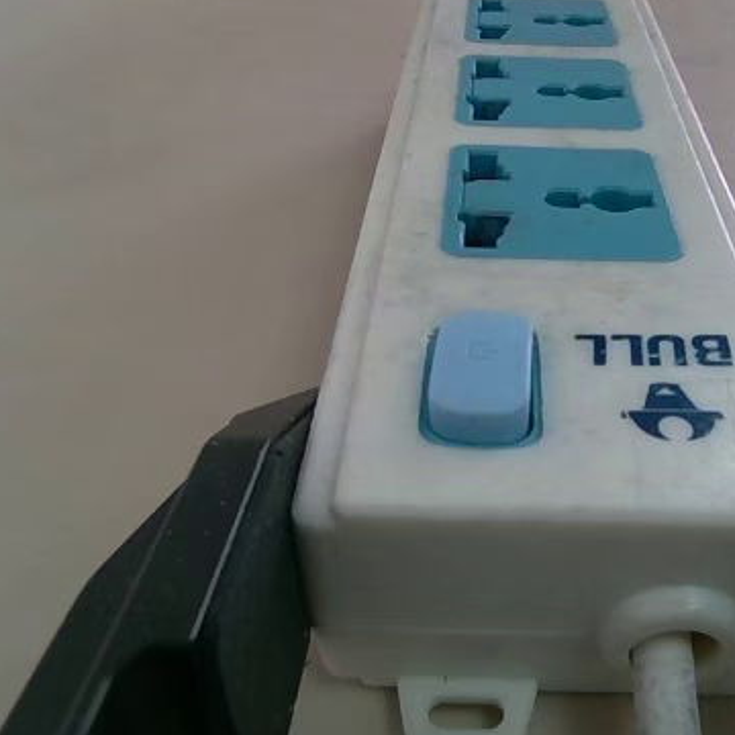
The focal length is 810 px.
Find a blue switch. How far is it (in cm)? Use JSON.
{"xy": [478, 370], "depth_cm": 8.7}
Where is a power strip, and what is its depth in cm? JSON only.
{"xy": [574, 460], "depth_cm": 8.2}
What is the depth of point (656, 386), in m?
0.090
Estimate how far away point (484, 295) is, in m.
0.103
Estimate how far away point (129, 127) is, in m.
0.218
